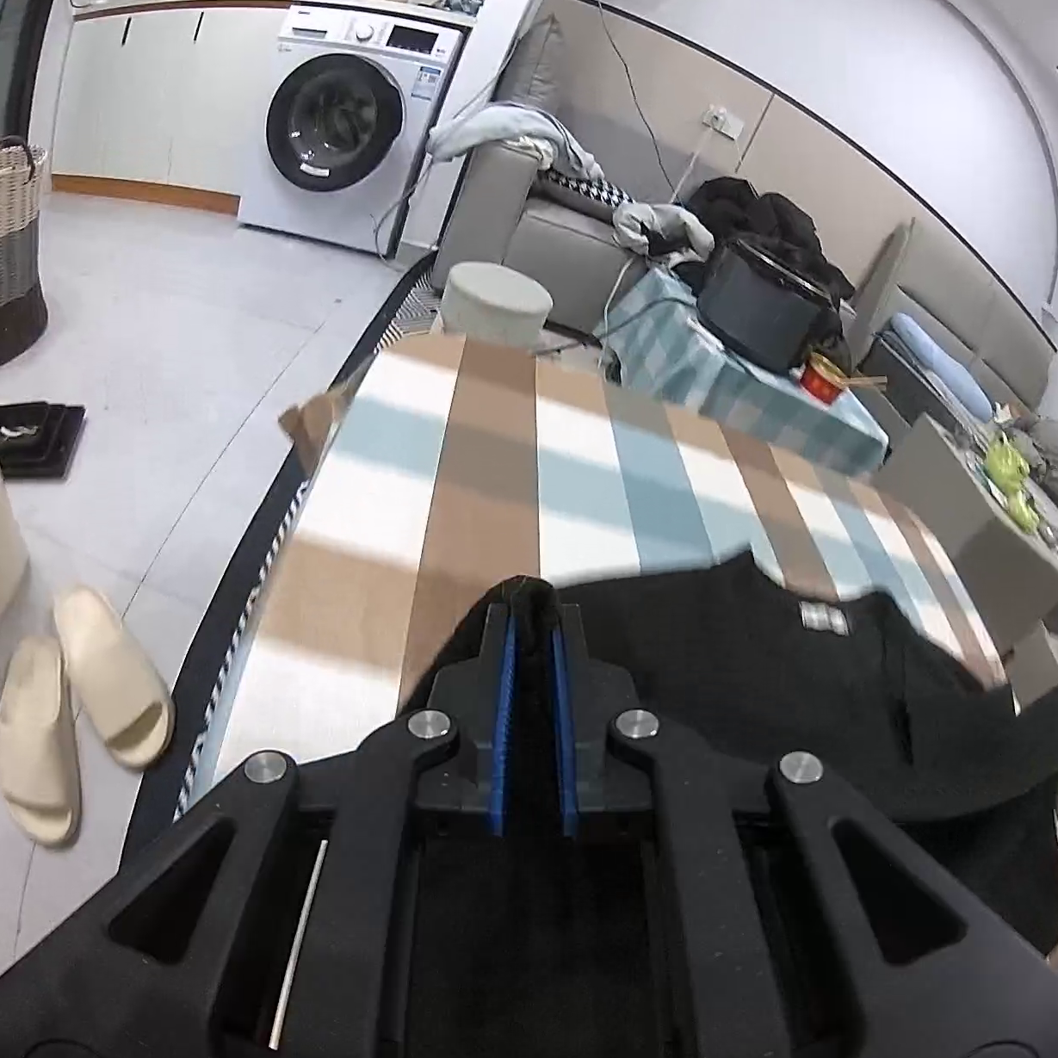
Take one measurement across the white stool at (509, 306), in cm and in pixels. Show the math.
Physical span ~ 29.8 cm
Edge pixels: (443, 291), (548, 316)
Span in the image = sqrt((548 - 443)**2 + (316 - 291)**2) = 108 px
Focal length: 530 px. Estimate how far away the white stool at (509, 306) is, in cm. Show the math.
Depth = focal length * physical span / span in the image = 530 * 29.8 / 108 = 146.2 cm
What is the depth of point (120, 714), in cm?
49.1
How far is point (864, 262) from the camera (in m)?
2.31
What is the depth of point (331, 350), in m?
1.36
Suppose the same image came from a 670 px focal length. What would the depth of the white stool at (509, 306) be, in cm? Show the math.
Depth = focal length * physical span / span in the image = 670 * 29.8 / 108 = 184.9 cm
